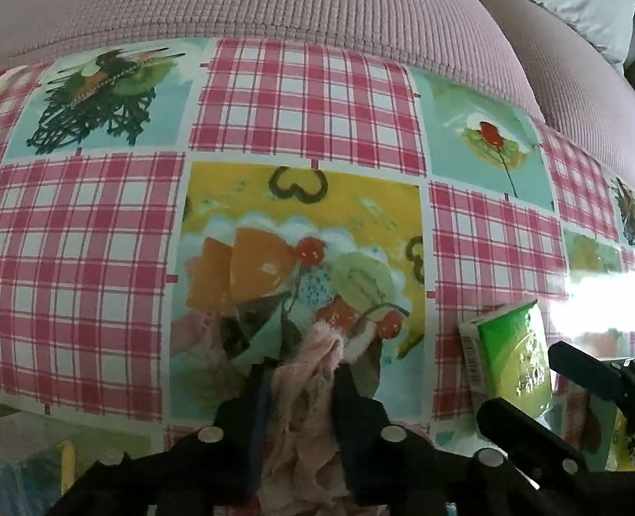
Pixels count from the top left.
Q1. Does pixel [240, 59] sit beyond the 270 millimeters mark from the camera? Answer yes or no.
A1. no

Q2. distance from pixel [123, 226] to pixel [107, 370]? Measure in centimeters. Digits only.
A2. 6.2

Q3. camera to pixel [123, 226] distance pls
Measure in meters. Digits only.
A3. 0.122

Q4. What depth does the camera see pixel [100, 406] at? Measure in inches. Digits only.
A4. 4.0

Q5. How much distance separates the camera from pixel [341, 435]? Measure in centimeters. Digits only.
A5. 7.9

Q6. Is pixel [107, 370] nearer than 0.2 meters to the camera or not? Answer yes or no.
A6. yes

